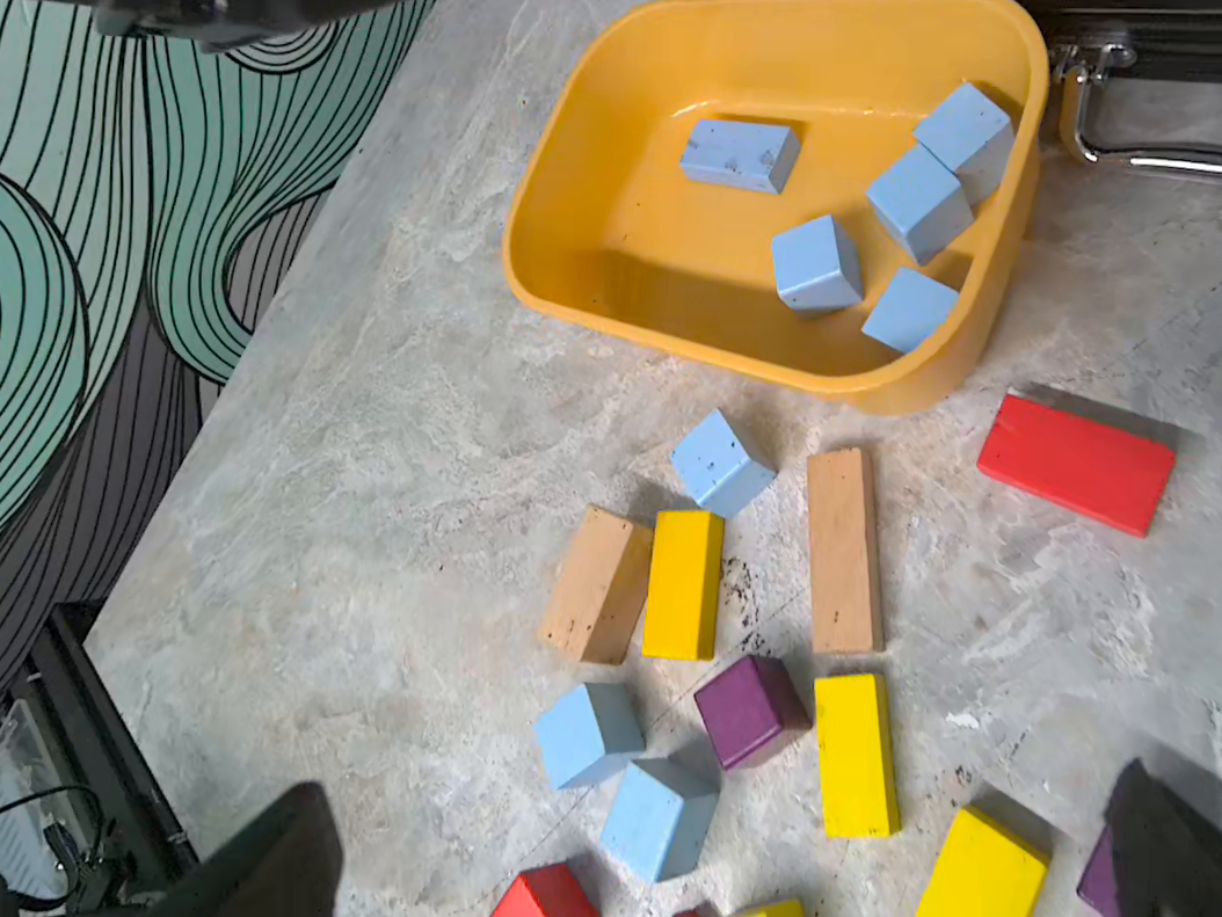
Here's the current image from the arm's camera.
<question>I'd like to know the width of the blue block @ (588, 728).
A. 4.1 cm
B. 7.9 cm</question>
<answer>A</answer>
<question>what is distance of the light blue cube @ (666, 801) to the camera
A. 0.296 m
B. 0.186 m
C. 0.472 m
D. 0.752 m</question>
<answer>A</answer>
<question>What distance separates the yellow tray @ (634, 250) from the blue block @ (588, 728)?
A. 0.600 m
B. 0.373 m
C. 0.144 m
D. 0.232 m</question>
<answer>D</answer>
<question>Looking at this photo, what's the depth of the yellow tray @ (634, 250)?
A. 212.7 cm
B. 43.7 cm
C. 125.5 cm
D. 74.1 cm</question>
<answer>B</answer>
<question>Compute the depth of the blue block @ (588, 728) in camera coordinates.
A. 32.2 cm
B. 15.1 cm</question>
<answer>A</answer>
